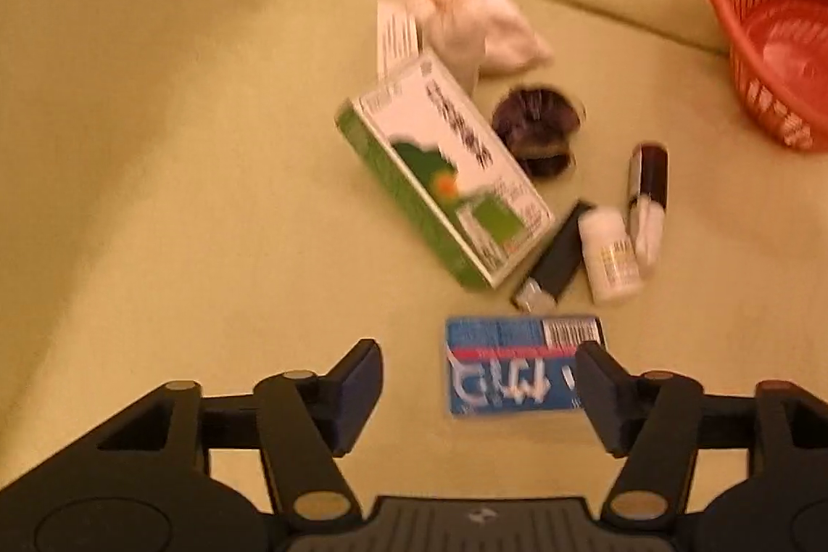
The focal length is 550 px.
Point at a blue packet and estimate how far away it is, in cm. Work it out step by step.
Location: (524, 365)
Endpoints: (523, 315), (526, 412)
Span in pixels = √((526 - 523)² + (412 - 315)²) = 97 px
Physical span ≈ 4.6 cm
Distance = focal length · physical span / span in pixels = 550 · 4.6 / 97 = 26.1 cm
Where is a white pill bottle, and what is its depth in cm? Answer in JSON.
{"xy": [610, 253], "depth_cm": 29.6}
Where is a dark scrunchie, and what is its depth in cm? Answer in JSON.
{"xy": [538, 121], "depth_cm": 33.0}
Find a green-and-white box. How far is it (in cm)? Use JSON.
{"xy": [444, 172], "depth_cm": 27.3}
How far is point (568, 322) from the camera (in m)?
0.265
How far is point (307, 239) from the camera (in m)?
0.300
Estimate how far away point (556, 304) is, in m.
0.299
